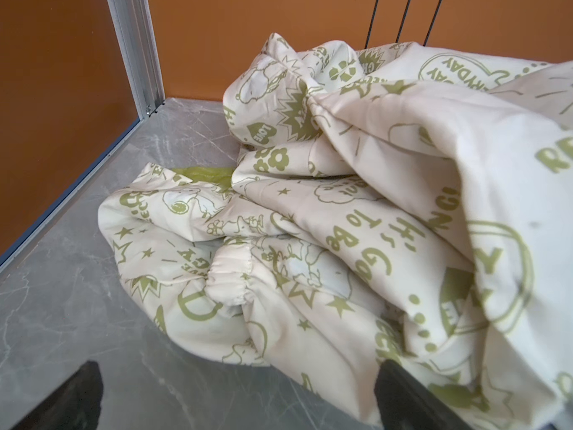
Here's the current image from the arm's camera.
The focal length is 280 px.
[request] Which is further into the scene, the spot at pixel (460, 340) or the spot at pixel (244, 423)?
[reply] the spot at pixel (244, 423)
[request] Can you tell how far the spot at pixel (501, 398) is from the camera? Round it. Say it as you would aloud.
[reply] eleven centimetres
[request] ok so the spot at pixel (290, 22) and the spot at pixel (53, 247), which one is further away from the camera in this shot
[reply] the spot at pixel (290, 22)
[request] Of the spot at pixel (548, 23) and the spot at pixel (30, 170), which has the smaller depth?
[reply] the spot at pixel (30, 170)
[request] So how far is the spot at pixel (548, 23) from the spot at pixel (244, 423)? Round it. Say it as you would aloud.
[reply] fifty-two centimetres
